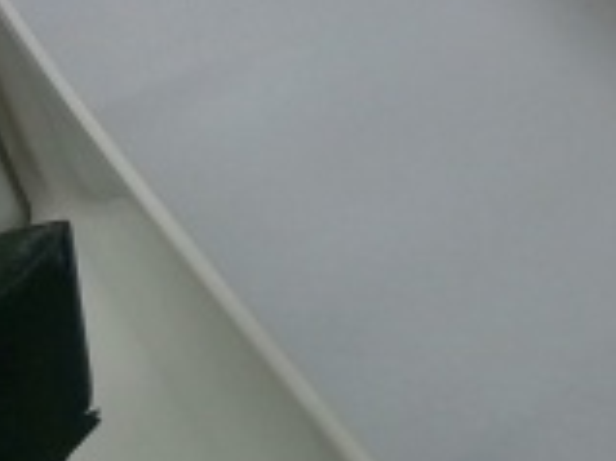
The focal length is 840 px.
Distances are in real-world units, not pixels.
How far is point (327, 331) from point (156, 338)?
0.052 metres

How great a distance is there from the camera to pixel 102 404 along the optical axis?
237 mm

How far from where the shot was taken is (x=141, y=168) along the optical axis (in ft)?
0.984

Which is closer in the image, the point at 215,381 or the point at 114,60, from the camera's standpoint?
the point at 215,381

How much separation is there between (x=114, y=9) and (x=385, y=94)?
0.131 meters

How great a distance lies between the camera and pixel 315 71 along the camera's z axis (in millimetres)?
333

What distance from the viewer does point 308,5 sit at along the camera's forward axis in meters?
0.365

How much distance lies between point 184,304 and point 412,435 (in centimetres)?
8.6

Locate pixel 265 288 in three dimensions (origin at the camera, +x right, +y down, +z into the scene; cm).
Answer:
(-1.2, 1.7, 25.9)

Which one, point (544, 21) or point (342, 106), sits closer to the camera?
point (342, 106)

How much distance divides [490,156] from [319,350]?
10.0cm

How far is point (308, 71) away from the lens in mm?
333

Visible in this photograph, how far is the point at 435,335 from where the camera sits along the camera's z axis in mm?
243

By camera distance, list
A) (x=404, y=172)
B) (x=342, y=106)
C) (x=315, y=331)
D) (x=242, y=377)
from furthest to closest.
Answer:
(x=342, y=106), (x=404, y=172), (x=315, y=331), (x=242, y=377)

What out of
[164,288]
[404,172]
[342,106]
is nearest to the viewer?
[164,288]

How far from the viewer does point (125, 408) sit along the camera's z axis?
235 millimetres

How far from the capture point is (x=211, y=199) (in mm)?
287

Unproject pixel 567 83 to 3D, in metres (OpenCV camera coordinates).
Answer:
(0.102, -0.058, 0.319)

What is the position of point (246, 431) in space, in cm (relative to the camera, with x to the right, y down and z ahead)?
(-1.2, 4.0, 17.1)

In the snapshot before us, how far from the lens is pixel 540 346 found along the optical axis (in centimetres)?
23.8

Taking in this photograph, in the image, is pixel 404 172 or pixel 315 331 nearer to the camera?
pixel 315 331

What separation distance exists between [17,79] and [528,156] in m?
0.167
